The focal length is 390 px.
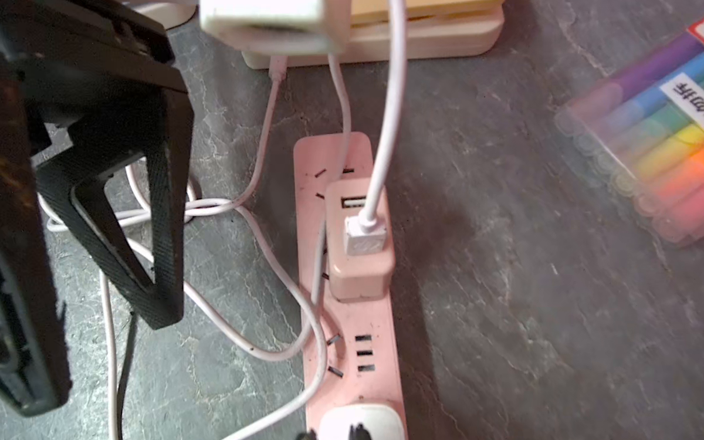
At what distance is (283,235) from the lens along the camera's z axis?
0.768ft

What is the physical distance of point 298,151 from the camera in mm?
224

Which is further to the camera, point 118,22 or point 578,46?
point 578,46

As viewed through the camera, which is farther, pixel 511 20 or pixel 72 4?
pixel 511 20

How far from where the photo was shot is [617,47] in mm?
286

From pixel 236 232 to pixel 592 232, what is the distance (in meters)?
0.206

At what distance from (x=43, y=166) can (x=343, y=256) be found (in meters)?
0.122

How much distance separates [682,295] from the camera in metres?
0.224

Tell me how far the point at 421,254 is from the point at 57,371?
0.181 metres

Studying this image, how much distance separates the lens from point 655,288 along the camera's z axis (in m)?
0.226

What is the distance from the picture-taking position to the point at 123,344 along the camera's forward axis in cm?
20.9

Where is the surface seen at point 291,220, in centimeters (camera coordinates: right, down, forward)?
(-3.8, 0.1, 23.8)

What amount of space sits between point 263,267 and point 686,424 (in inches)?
8.82

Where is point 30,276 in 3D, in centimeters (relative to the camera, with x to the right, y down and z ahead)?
(-7.3, 1.2, 8.3)

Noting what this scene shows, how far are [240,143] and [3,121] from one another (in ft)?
0.594

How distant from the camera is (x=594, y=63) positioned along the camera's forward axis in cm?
28.1

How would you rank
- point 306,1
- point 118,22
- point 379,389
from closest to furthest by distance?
point 306,1 → point 118,22 → point 379,389

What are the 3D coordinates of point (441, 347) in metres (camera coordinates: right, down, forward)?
(0.046, 0.063, 0.212)

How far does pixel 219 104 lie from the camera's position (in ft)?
0.881

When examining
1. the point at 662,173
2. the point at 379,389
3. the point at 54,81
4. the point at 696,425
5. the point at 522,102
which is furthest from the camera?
the point at 522,102

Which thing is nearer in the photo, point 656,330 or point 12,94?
point 12,94

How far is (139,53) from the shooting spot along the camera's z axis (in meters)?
0.128
